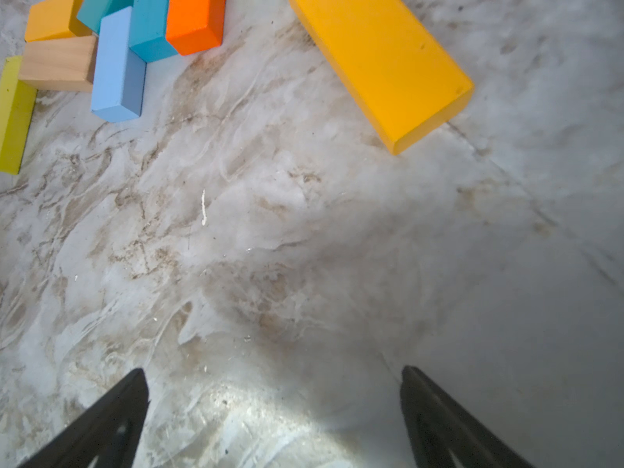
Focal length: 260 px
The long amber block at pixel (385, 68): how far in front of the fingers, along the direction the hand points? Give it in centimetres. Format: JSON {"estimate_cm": 5.1}
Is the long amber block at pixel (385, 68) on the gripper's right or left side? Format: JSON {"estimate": "right"}
